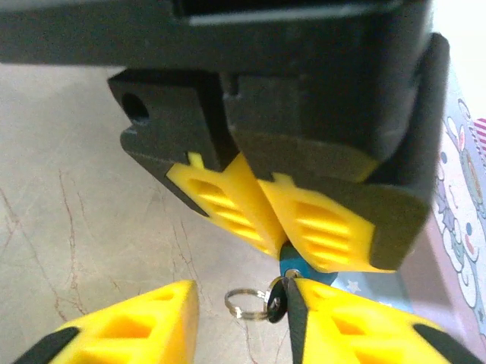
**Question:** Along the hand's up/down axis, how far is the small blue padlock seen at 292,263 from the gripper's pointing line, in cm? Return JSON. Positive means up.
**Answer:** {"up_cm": 0.8}

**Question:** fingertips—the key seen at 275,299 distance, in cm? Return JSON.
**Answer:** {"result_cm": 1.0}

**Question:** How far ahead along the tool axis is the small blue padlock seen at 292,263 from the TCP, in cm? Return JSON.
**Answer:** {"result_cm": 0.6}

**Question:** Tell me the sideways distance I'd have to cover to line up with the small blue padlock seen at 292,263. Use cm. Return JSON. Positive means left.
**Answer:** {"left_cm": -1.5}

